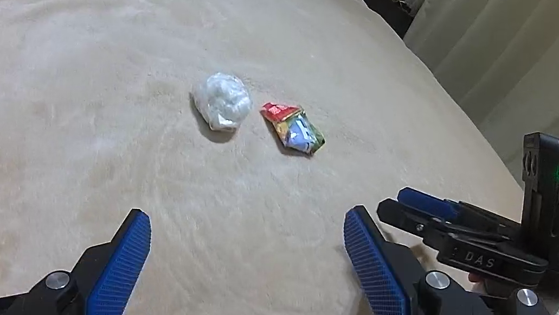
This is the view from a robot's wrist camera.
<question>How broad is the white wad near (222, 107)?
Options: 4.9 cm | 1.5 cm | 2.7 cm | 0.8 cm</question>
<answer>4.9 cm</answer>
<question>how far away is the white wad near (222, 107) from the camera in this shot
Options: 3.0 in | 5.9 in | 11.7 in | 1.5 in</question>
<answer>11.7 in</answer>
